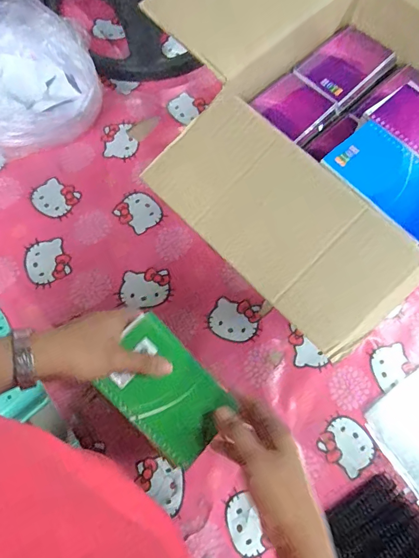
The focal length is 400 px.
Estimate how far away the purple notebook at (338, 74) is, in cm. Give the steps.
Edge pixels: (317, 91), (373, 39)
Physical span: about 11.0 cm
Span in the image = sqrt((373 - 317)^2 + (91 - 39)^2) = 76 px
Distance = focal length * physical span / span in the image = 400 * 11.0 / 76 = 57.9 cm
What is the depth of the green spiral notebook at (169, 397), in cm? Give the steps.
Edge pixels: (121, 337), (217, 433)
Physical span: about 13.5 cm
Span in the image = sqrt((217 - 121)^2 + (433 - 337)^2) = 136 px
Distance = focal length * physical span / span in the image = 400 * 13.5 / 136 = 39.7 cm
